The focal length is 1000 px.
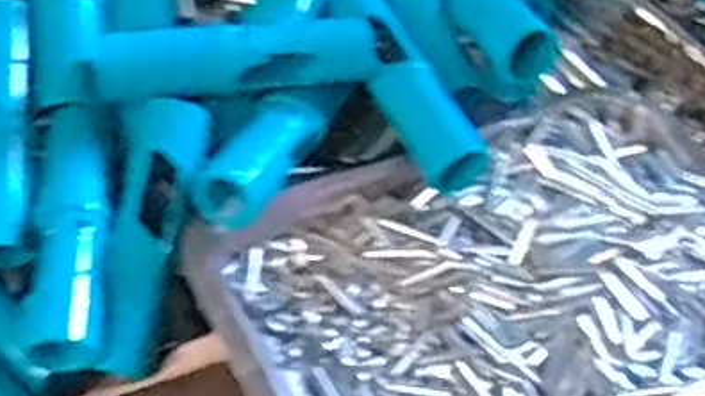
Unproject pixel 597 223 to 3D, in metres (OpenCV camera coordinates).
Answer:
(0.112, 0.012, 0.452)

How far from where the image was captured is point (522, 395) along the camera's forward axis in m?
0.411

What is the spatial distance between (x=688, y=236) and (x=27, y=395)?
0.974 ft

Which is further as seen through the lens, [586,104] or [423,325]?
[586,104]

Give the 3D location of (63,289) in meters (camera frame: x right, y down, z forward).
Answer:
(-0.115, 0.037, 0.408)

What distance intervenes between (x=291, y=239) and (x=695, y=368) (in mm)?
188

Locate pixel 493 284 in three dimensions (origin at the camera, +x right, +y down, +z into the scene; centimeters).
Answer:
(6.2, 3.8, 43.8)

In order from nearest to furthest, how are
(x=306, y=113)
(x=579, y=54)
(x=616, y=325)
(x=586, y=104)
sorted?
(x=616, y=325) < (x=306, y=113) < (x=586, y=104) < (x=579, y=54)

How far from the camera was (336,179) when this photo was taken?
482 millimetres

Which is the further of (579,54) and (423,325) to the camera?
(579,54)

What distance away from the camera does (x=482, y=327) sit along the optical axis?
1.399ft

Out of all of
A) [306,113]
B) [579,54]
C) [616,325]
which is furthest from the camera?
[579,54]

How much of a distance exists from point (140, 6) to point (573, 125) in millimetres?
218

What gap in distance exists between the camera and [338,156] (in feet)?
1.614

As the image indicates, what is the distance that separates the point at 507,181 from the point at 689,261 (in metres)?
0.092

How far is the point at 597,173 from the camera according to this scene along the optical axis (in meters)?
0.470

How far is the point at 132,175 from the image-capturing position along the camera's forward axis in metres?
0.442

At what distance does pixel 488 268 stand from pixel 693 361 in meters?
0.098

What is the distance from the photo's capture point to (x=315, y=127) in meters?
0.464

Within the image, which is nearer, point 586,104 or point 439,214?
point 439,214

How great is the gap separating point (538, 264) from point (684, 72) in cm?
20.7

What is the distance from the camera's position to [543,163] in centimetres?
47.3

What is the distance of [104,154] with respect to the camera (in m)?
0.444
